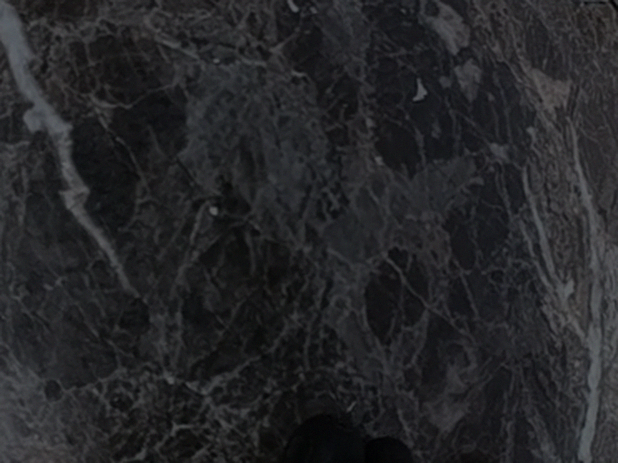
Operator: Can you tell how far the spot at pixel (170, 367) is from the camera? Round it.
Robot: approximately 10 centimetres
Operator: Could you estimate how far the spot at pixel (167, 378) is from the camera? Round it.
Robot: approximately 10 centimetres
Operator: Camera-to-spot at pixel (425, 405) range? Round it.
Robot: approximately 12 centimetres
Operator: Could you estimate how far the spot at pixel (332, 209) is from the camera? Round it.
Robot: approximately 12 centimetres
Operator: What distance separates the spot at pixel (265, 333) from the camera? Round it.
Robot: approximately 11 centimetres
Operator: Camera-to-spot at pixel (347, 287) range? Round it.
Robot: approximately 12 centimetres
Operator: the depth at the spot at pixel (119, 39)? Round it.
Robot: approximately 11 centimetres
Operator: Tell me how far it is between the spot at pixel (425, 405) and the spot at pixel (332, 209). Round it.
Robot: approximately 5 centimetres
